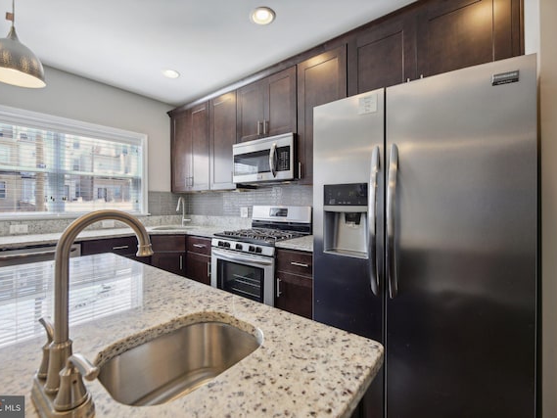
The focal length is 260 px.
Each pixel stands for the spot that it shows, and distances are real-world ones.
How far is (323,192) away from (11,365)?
1.45m

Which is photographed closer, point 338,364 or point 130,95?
point 338,364

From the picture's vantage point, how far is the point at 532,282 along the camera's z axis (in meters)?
1.09

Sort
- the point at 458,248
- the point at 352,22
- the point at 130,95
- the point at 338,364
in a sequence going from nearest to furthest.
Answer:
the point at 338,364 < the point at 458,248 < the point at 352,22 < the point at 130,95

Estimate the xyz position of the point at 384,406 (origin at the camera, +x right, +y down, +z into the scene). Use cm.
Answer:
(55, 103, 139)

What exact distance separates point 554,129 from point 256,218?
7.98 ft

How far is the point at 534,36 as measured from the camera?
1.25 meters

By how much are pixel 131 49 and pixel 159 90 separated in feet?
2.98

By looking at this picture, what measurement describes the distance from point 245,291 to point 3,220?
95.2 inches

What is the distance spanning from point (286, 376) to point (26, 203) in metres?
3.36

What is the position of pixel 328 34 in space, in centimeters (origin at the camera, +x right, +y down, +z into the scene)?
(42, -146, 221)

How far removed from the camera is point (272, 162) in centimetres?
244

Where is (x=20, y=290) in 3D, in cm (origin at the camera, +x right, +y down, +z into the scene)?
(-99, 31, 97)

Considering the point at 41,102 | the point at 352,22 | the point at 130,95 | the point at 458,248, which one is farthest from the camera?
the point at 130,95

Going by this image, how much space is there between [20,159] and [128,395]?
3070 millimetres

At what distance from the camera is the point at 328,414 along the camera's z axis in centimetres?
42

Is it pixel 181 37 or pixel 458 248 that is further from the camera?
pixel 181 37

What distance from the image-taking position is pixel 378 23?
1945 millimetres

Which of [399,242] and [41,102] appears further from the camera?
[41,102]

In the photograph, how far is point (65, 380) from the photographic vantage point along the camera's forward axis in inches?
14.5

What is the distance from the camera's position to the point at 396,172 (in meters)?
1.33

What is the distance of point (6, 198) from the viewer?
2.48m

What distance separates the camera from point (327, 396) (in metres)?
0.46
